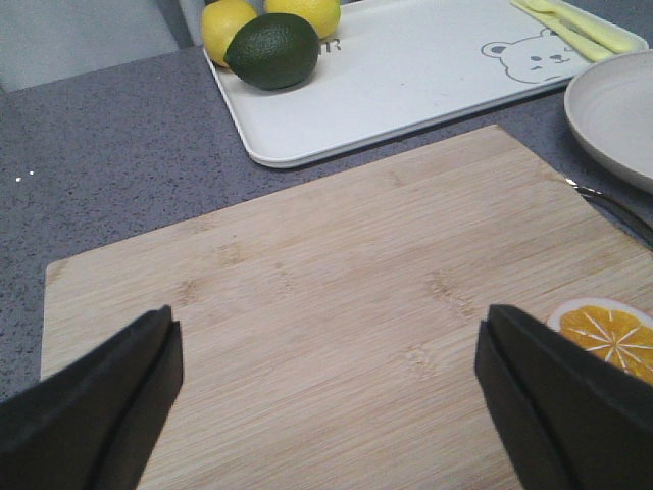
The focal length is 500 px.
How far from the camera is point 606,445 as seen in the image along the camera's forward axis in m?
0.073

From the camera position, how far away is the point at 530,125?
0.404 meters

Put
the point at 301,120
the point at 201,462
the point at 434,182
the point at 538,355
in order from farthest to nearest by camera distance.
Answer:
the point at 301,120 > the point at 434,182 > the point at 201,462 > the point at 538,355

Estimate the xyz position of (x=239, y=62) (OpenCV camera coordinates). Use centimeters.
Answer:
(-7.9, -14.4, 45.2)

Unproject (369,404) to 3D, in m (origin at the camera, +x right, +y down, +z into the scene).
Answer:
(0.020, 0.085, 0.234)

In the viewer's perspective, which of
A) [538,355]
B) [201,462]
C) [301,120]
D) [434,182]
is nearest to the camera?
[538,355]

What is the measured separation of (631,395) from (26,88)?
2.037ft

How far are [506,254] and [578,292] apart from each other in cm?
4.2

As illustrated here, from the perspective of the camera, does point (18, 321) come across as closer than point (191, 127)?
Yes

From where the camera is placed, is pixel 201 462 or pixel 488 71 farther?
pixel 488 71

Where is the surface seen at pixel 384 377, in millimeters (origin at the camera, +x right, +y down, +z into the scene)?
(27, 75, 243)

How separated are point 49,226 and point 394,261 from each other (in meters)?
0.257

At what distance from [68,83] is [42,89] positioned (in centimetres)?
2.7

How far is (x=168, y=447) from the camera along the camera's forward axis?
227 millimetres

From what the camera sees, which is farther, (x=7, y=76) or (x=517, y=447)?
(x=7, y=76)

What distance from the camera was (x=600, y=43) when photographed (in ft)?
1.564

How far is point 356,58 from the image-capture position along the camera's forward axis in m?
0.517

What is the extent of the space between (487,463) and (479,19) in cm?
48.2

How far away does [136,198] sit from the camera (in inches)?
15.21

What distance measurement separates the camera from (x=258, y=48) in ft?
1.454

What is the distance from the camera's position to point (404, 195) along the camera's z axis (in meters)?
0.339

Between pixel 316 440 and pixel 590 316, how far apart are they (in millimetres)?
148

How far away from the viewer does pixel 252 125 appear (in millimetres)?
443
